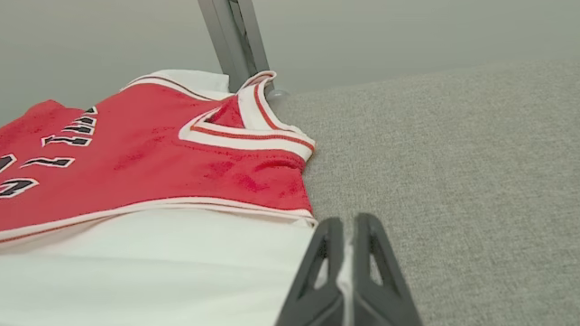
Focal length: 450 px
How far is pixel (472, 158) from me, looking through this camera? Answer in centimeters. About 23.5 centimeters from the camera.
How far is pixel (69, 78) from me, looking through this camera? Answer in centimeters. 66.4 centimeters or so.
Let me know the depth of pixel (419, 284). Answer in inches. The camera is 6.7 inches from pixel (419, 284).
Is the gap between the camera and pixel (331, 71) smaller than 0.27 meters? no
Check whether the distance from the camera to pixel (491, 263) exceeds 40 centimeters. no
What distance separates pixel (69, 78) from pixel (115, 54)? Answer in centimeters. They're about 8.0 centimeters apart.
